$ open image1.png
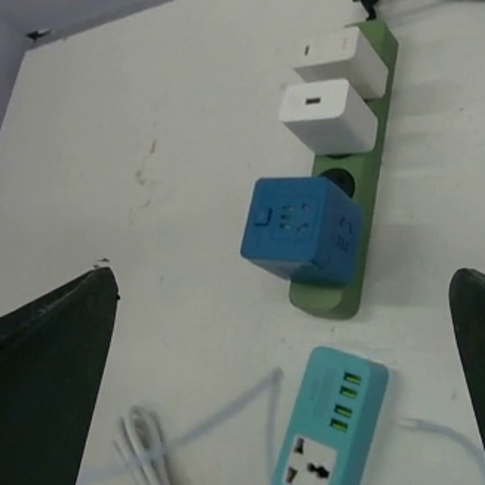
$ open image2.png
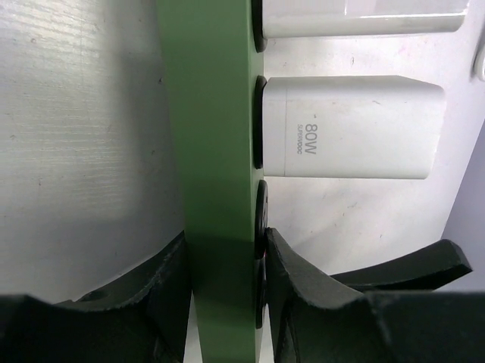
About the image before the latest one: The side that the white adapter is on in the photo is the right.
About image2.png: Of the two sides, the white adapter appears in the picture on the right.
